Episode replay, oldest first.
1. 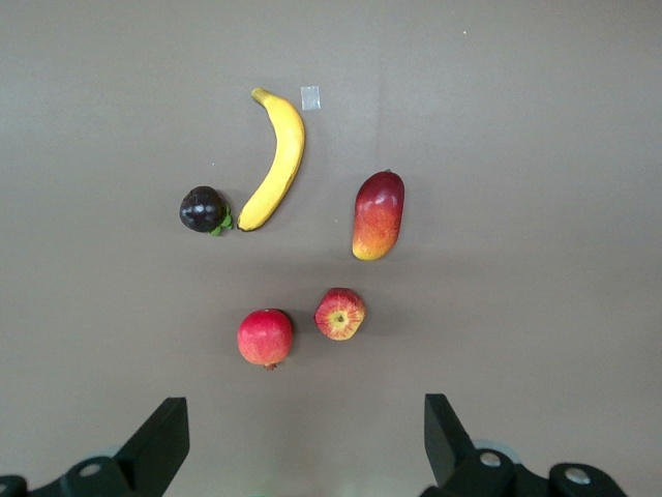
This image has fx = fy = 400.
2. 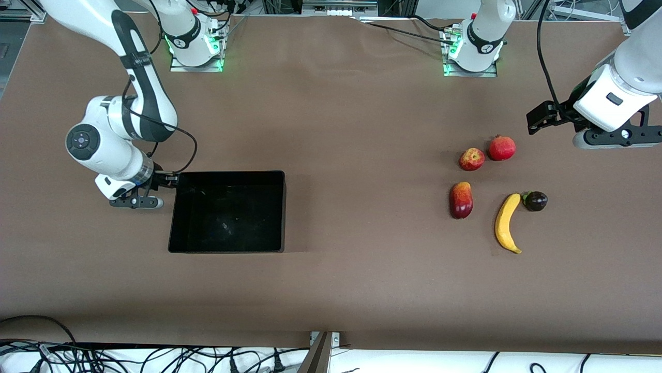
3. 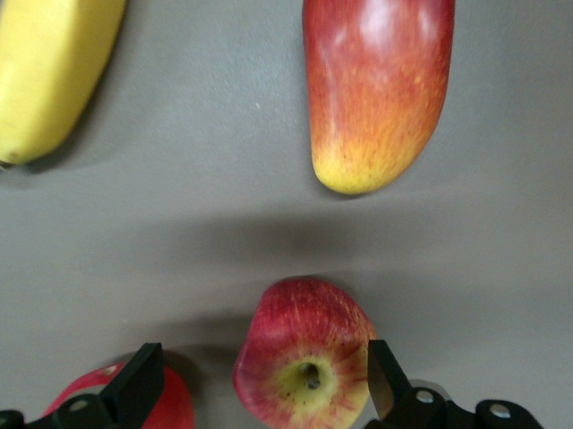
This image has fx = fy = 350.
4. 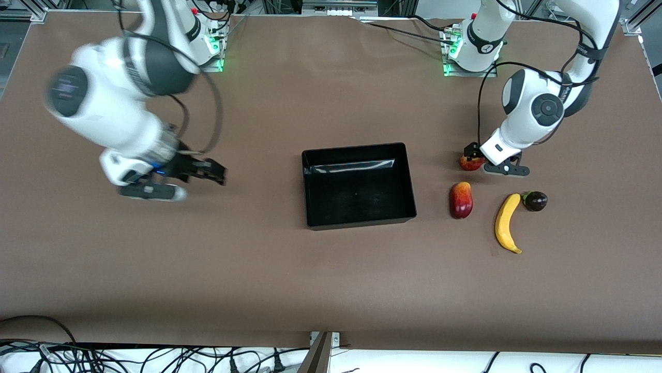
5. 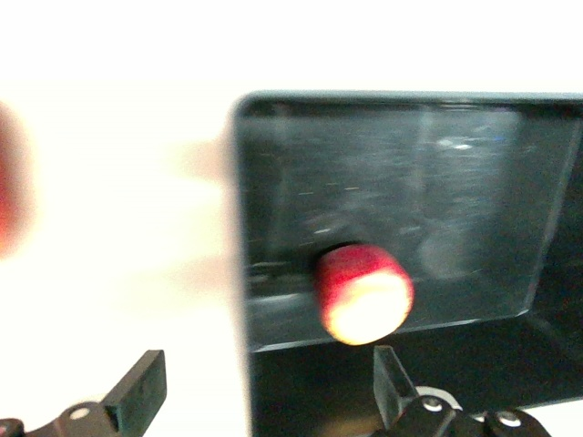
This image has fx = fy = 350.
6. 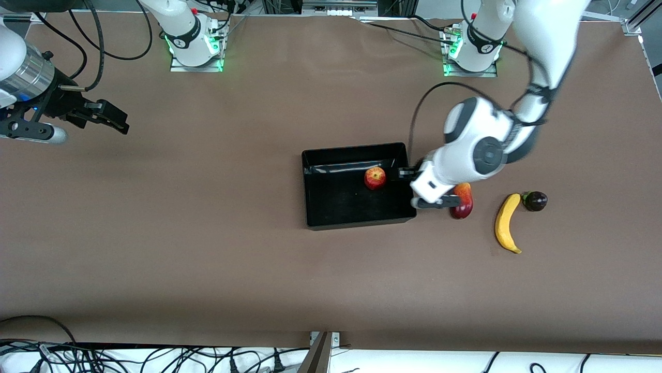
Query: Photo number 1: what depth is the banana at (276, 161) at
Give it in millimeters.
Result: Around 529 mm
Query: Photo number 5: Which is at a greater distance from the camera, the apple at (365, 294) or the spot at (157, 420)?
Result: The spot at (157, 420)
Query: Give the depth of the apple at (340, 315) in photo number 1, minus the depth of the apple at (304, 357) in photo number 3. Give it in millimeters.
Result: 390 mm
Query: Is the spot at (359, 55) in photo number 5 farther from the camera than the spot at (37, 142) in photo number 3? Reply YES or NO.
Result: YES
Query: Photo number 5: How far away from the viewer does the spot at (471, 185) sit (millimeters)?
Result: Around 314 mm
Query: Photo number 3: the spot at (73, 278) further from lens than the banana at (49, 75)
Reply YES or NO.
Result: YES
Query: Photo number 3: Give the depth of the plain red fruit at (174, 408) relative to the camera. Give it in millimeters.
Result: Around 181 mm
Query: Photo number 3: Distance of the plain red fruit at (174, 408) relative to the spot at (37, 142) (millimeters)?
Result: Around 151 mm
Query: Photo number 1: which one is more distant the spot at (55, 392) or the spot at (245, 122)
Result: The spot at (55, 392)
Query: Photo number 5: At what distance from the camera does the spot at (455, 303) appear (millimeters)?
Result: Around 361 mm
